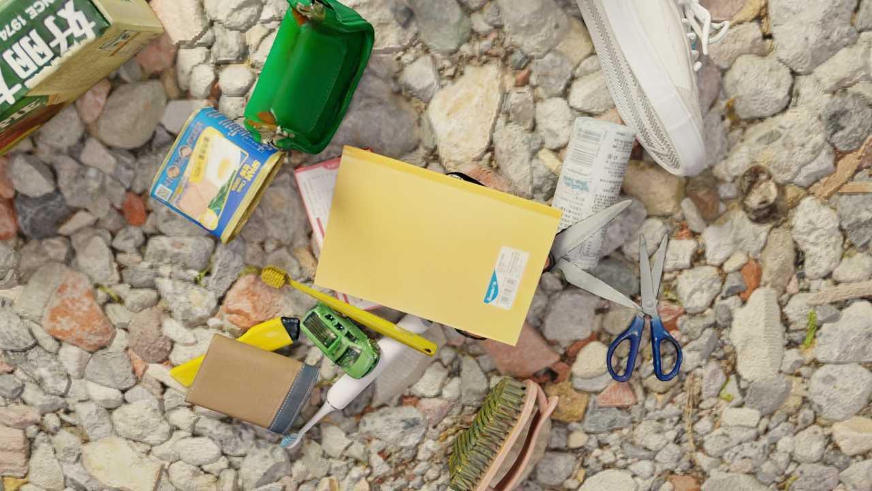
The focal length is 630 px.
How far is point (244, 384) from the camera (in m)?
0.63
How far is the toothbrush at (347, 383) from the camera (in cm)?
66.7
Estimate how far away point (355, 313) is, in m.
0.61
